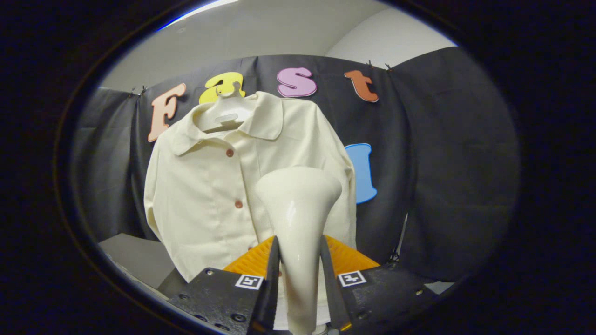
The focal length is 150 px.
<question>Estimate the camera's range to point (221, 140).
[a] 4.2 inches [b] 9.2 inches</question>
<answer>b</answer>
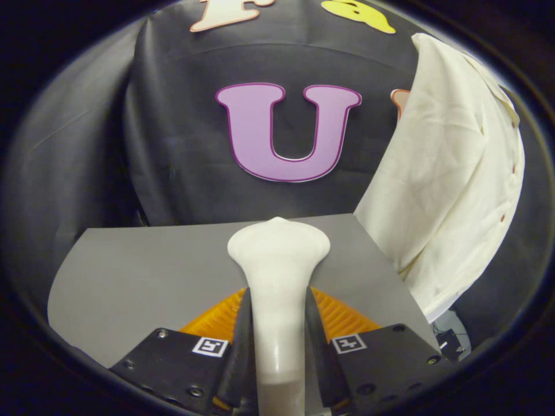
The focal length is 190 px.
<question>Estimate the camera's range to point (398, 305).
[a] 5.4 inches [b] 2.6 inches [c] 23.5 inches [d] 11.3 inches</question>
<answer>a</answer>
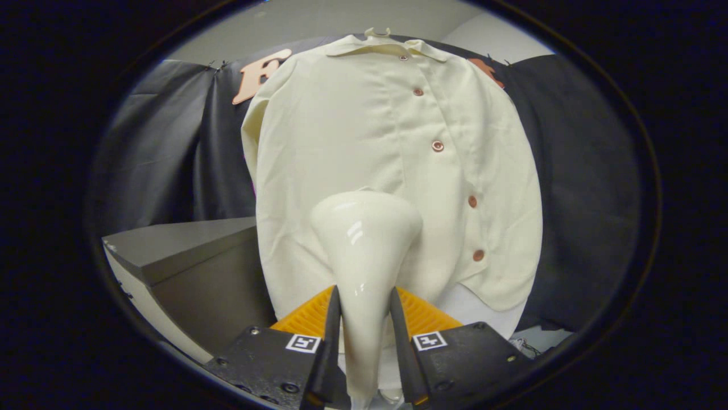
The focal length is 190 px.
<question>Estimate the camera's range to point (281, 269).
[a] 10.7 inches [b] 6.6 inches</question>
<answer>b</answer>
